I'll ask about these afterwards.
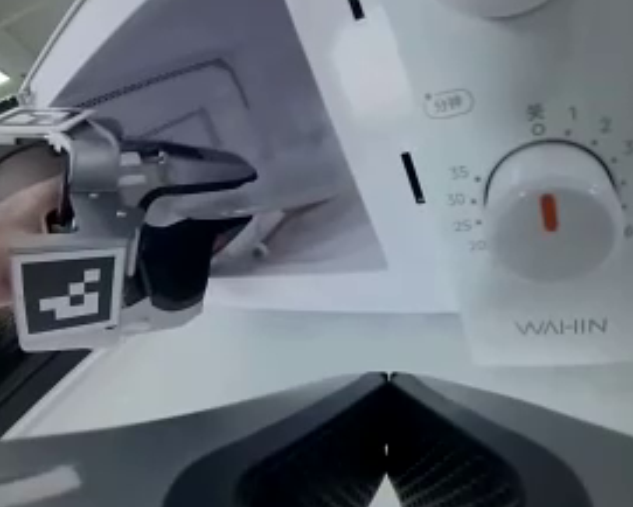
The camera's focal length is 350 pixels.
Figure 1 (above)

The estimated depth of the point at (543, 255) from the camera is 3.4 inches.
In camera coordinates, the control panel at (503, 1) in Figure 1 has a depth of 2.1 inches.
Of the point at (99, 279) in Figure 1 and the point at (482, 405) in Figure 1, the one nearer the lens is the point at (482, 405) in Figure 1.
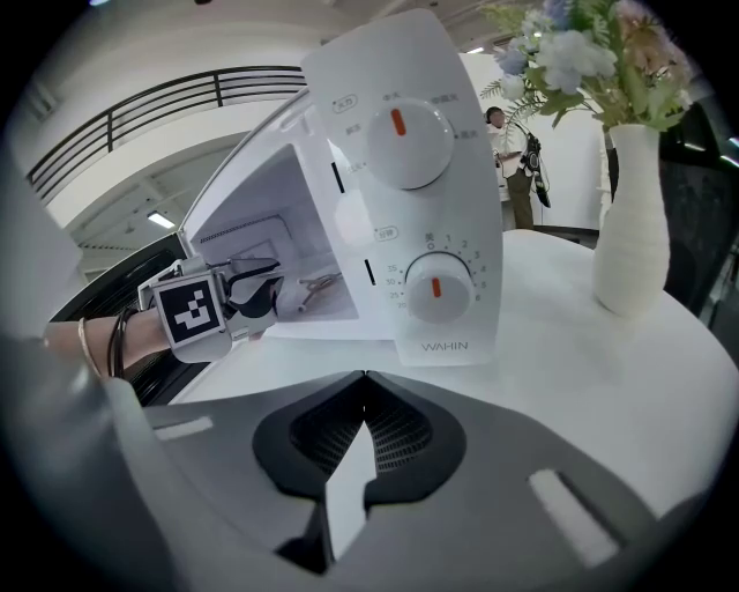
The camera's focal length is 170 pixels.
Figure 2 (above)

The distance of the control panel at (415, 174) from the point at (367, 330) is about 6.0 inches.
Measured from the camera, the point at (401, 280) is 4.2 inches away.
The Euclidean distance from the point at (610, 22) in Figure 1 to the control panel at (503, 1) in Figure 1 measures 1.2 inches.
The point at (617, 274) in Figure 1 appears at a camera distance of 3.5 inches.
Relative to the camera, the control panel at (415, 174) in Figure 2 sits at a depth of 2.4 inches.
